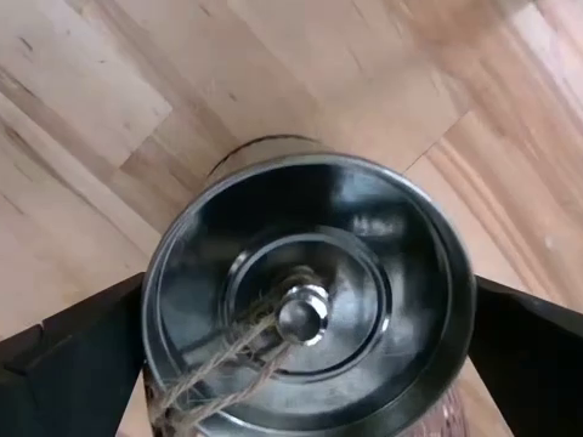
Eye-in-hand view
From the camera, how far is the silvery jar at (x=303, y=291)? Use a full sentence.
The distance between the lens and the silvery jar at (x=303, y=291) is 87 mm.
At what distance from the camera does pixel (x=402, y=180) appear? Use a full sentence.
The range from the camera to pixel (x=402, y=180) is 85 mm.
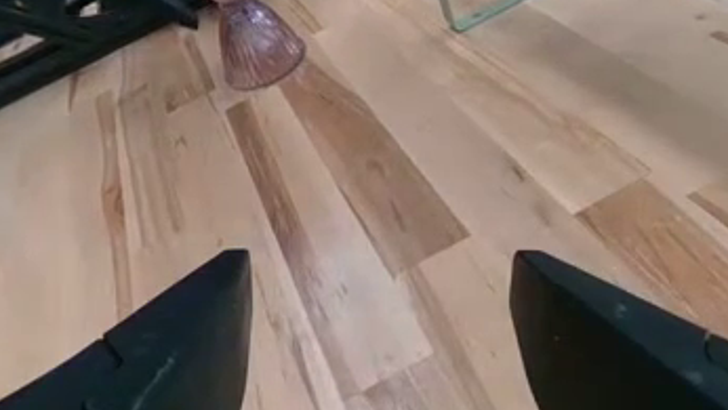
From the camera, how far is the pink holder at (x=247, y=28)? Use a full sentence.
The distance between the lens and the pink holder at (x=247, y=28) is 509 mm.
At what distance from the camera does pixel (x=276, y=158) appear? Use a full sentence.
The range from the camera to pixel (x=276, y=158) is 441 mm.
